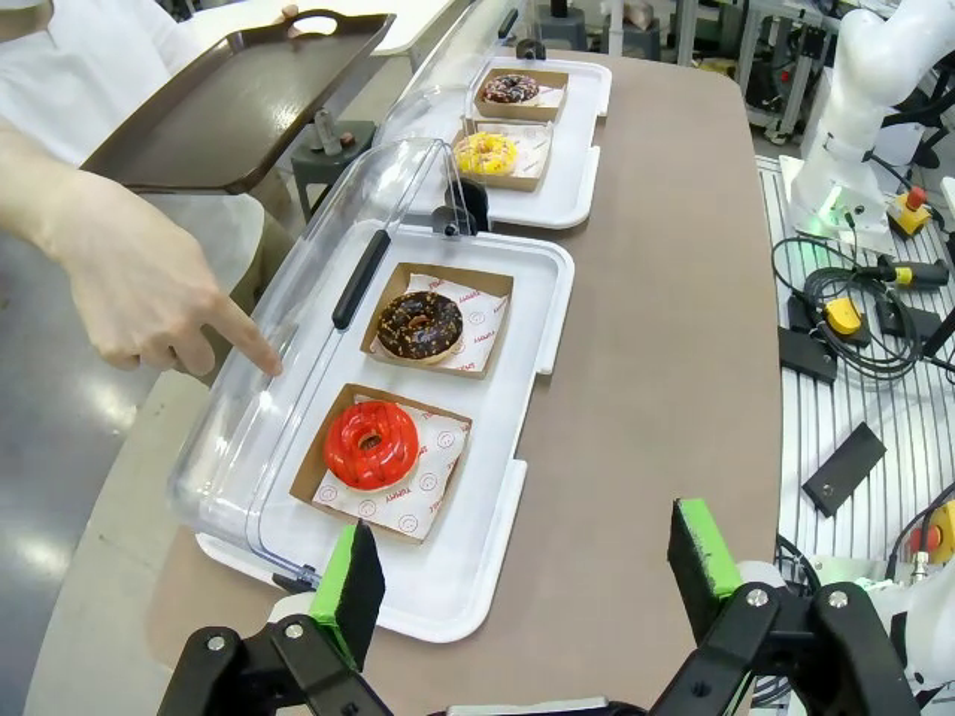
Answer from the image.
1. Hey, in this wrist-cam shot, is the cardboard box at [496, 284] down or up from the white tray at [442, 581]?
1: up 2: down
1
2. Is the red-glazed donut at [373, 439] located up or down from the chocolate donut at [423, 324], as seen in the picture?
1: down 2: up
1
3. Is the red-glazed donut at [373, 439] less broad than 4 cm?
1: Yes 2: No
2
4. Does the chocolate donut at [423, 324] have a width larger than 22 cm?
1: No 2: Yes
1
